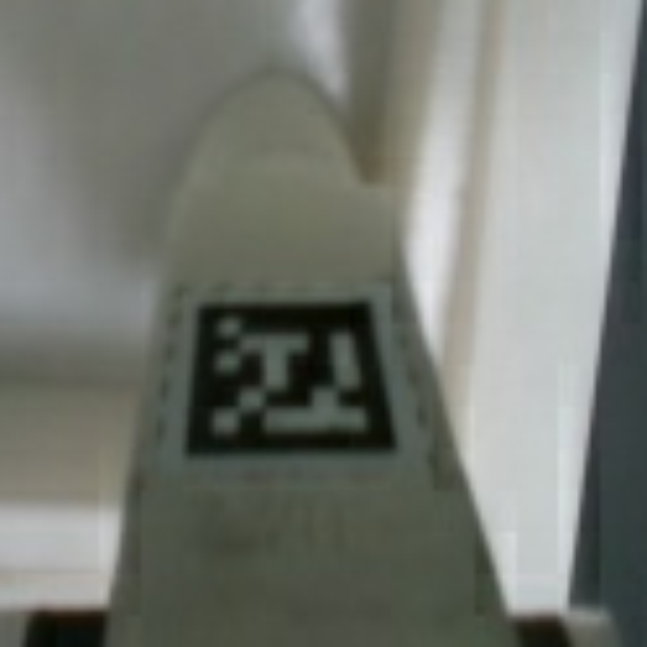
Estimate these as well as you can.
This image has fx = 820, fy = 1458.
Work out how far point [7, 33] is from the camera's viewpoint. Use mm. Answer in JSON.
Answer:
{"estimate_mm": 134}
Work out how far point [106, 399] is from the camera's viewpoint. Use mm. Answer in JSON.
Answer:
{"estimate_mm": 148}
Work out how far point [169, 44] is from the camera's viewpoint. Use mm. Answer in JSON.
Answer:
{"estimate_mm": 140}
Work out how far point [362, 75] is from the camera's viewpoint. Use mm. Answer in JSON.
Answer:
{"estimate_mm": 147}
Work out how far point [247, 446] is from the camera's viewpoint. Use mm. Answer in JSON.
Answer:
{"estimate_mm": 78}
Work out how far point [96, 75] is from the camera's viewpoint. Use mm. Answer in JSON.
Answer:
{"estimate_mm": 139}
